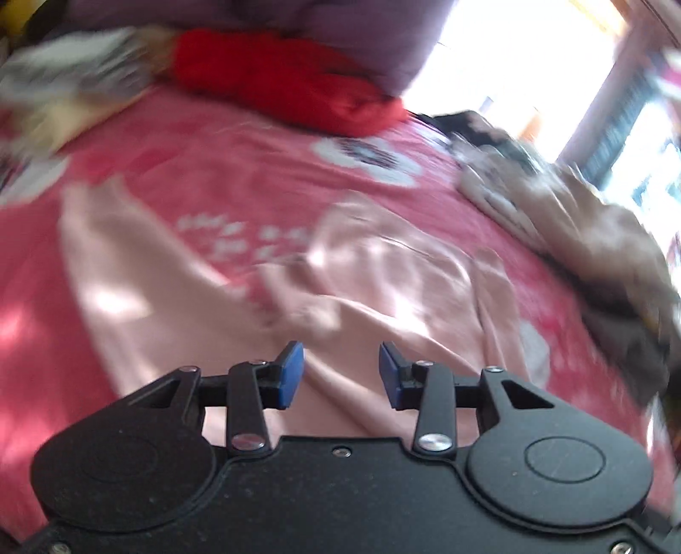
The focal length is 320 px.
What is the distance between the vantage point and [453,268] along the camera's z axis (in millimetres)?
330

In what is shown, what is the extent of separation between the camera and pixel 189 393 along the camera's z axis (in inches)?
3.11

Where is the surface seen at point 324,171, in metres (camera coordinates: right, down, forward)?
(-0.023, -0.129, 0.379)

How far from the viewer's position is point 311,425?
0.564 ft

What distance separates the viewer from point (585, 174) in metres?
1.661

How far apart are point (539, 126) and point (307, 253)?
11.166ft

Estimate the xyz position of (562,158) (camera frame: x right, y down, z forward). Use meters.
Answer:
(1.595, -0.843, 1.779)

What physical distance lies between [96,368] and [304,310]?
0.145m

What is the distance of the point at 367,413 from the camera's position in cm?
18.3

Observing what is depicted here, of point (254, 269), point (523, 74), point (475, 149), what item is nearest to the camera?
point (254, 269)

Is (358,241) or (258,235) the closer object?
(258,235)

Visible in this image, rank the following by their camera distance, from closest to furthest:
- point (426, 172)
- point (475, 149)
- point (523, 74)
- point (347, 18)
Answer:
point (347, 18) → point (426, 172) → point (475, 149) → point (523, 74)

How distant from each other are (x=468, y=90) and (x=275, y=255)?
11.254 feet

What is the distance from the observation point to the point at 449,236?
1.324ft

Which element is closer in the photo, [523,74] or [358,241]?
[358,241]

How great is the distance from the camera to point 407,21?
40.2 centimetres

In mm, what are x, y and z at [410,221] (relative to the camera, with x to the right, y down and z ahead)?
(86, -68, 391)

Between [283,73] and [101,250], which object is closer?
[101,250]

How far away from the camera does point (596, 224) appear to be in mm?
514

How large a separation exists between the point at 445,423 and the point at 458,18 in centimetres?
344.2

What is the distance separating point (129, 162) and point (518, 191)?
0.646m

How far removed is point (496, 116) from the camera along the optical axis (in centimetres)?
281.7

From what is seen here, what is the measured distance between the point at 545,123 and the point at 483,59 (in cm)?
90.0
